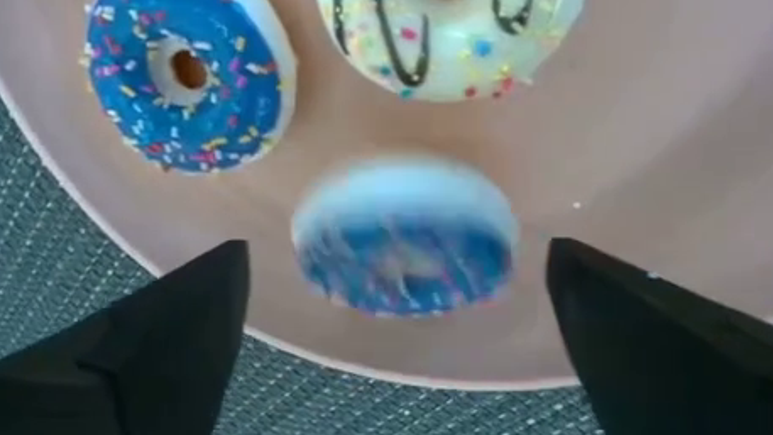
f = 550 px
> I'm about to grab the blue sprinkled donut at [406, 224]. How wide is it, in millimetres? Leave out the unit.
34
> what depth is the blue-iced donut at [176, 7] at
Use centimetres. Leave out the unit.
10.8
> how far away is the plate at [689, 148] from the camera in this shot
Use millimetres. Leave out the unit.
113
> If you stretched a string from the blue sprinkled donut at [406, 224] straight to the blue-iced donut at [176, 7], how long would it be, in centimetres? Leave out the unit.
6.3
